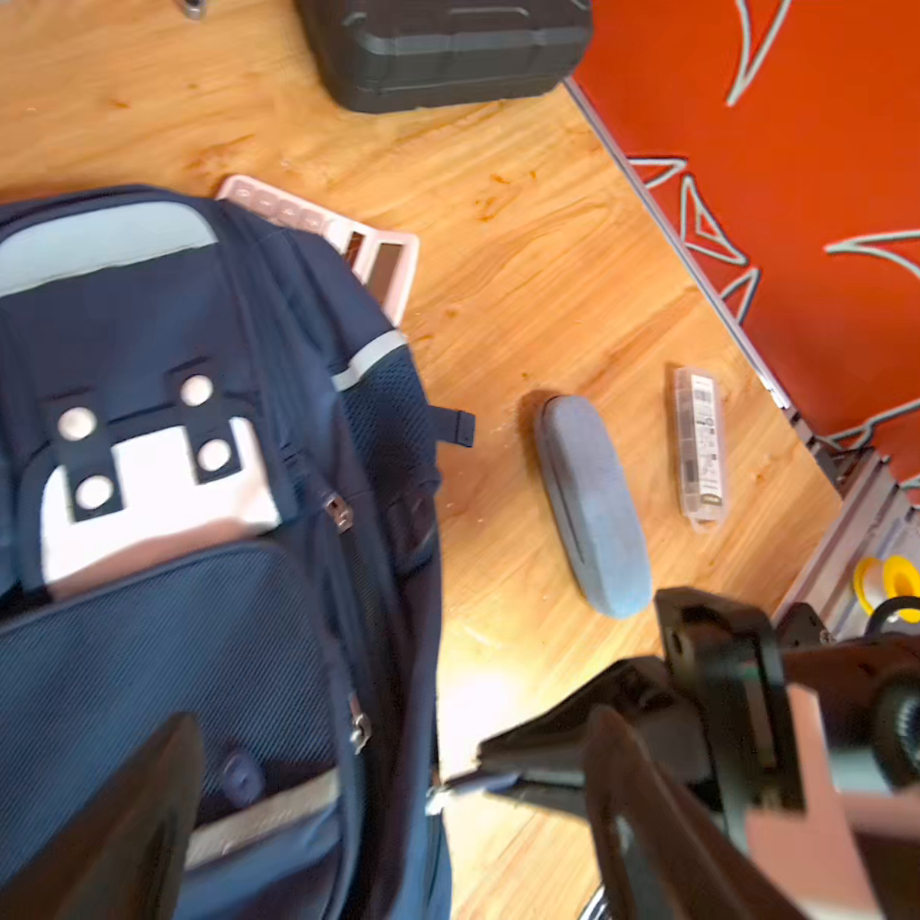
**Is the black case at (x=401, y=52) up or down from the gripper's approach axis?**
up

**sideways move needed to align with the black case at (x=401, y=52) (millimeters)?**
right 14 mm

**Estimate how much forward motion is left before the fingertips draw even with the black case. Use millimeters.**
396 mm

